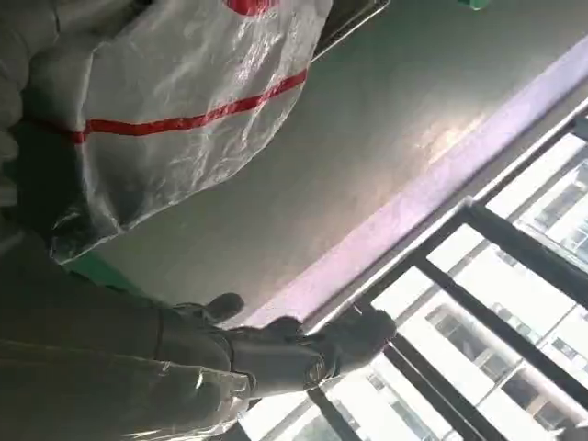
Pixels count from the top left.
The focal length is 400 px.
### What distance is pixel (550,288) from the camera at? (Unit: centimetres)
254.8

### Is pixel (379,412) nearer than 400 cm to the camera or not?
Yep.

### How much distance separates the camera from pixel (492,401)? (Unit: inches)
90.6

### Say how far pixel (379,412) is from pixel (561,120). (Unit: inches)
97.2

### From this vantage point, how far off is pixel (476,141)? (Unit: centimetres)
256.2

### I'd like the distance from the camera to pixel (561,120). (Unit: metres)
2.953

